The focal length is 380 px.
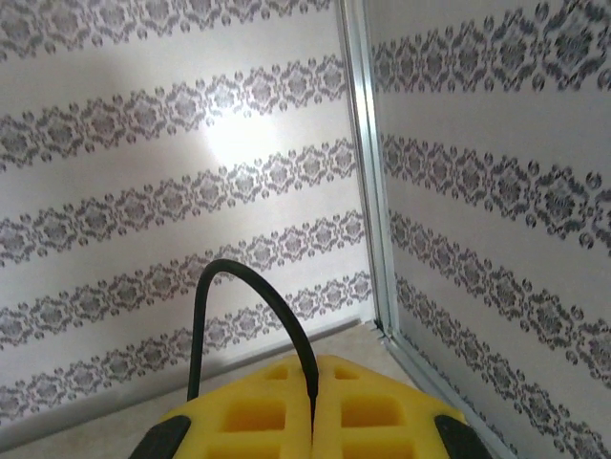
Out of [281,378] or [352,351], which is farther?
[352,351]

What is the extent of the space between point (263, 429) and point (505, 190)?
402 mm

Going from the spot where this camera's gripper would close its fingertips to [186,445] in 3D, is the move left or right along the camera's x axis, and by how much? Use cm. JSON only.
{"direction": "left", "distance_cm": 1.9}

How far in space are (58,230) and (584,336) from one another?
685mm

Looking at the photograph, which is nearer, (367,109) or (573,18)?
(573,18)

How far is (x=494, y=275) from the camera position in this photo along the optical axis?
45.4 centimetres

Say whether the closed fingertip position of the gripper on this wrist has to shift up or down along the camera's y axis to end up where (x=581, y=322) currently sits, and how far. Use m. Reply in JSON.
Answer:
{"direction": "down", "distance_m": 0.049}

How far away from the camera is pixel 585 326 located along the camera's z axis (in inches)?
13.76

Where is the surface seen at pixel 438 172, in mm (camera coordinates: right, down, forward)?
(178, -82, 503)

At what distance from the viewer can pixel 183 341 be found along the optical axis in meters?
0.689

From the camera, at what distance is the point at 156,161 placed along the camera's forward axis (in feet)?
1.901

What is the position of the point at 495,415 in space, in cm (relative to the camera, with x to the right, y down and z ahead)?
(27.1, 25.8, 52.9)

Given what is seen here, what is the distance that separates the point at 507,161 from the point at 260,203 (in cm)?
39.1

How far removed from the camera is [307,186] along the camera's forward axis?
2.179 ft

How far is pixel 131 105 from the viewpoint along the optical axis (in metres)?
0.546

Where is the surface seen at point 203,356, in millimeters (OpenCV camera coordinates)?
(-194, 233, 711)

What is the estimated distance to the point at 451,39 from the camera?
411mm

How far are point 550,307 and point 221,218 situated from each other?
48.1cm

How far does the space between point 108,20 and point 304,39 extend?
0.278m

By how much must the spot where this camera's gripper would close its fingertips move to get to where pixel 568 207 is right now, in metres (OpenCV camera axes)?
(0.234, -0.059, 0.239)

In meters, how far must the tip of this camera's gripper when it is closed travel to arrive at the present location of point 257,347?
0.682

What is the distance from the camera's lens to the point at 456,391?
60.2 cm

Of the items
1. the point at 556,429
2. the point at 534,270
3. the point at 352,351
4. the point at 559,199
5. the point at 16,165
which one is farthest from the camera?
the point at 352,351

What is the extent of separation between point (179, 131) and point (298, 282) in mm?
341

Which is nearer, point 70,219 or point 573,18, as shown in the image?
point 573,18

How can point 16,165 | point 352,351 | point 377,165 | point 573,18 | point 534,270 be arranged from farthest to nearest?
point 352,351
point 377,165
point 16,165
point 534,270
point 573,18

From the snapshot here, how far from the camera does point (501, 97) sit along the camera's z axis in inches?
14.50
